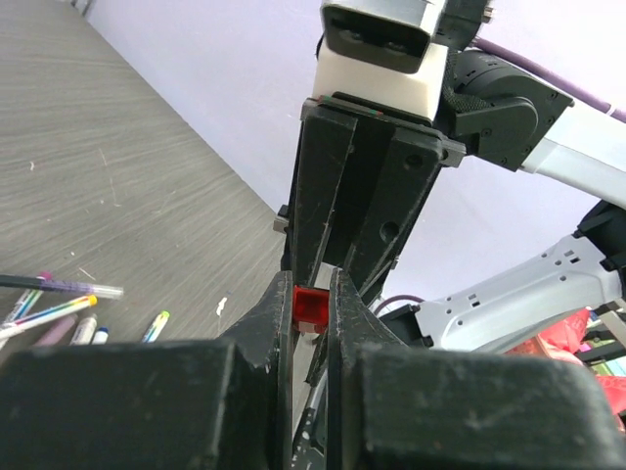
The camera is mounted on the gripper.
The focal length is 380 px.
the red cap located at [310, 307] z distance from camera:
5.1 inches
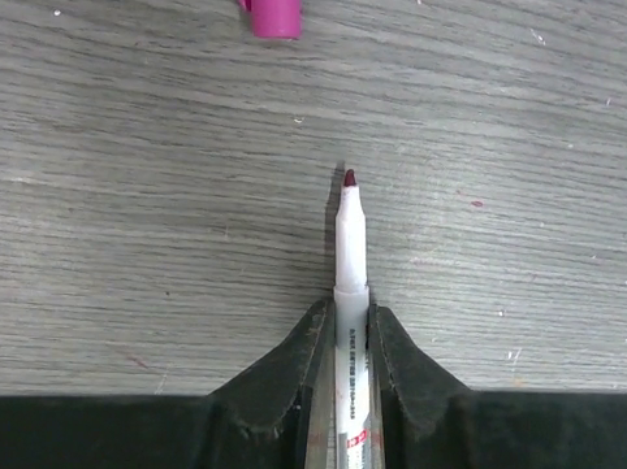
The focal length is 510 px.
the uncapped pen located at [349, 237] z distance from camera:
5.5 inches
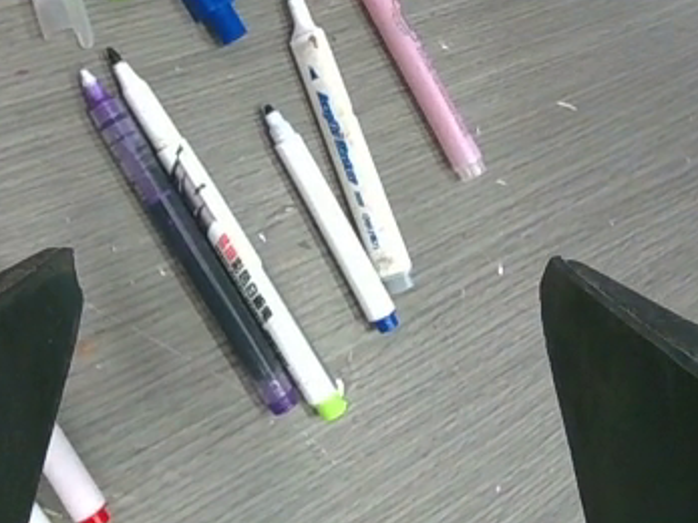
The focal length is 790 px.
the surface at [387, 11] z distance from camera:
10.7 inches
